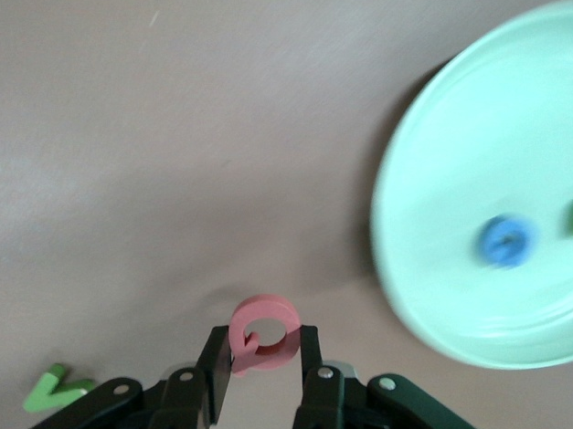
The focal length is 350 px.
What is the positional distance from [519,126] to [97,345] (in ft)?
0.928

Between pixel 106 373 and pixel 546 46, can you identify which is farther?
pixel 106 373

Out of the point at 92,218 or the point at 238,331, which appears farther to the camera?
the point at 92,218

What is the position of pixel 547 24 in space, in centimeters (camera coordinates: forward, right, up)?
(17.1, 12.7, 9.3)

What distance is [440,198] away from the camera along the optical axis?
0.206 m

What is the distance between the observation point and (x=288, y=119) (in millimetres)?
194

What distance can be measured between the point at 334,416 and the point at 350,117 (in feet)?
0.499

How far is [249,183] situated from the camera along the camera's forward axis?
201 mm

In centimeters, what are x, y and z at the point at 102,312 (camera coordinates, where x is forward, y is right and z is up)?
(21.2, -11.1, -5.9)

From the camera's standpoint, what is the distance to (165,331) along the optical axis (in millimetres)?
218

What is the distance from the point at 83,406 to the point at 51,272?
0.437ft

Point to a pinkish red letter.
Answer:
[261, 335]

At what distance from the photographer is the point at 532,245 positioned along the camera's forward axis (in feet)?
0.709

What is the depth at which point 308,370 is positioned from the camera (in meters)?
0.119

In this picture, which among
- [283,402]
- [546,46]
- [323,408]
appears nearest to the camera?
[323,408]

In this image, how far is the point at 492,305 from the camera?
224 millimetres

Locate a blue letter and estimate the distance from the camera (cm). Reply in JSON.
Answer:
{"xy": [504, 242], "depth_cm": 21.0}

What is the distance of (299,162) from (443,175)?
8.4 cm

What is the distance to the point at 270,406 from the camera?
236mm

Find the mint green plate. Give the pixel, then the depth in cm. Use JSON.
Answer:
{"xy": [450, 205], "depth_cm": 20.8}
